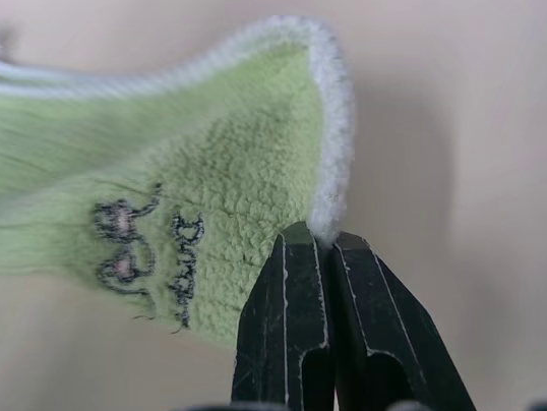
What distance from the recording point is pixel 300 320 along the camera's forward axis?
63 millimetres

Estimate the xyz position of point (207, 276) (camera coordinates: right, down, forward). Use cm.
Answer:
(-1.8, 1.9, 11.2)

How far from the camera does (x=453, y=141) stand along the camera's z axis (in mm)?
156

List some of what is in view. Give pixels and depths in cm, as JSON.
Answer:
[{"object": "towel", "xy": [220, 195], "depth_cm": 11.5}]

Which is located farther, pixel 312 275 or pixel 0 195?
pixel 0 195

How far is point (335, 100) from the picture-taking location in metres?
0.092

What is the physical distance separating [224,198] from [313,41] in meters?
0.049

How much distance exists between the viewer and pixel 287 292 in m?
0.068

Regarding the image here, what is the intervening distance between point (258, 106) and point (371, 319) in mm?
76

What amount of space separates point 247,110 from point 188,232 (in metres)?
0.040

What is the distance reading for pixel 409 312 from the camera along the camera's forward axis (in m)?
0.066

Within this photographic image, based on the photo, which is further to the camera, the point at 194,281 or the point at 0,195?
the point at 0,195

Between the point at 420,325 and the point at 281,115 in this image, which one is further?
the point at 281,115

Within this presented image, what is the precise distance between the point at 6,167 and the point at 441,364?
0.179 m

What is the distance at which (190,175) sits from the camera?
120 mm

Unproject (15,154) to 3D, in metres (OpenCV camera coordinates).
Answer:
(-0.108, -0.022, 0.169)

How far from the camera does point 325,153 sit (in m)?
0.091

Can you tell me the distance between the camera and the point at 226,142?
0.120 meters
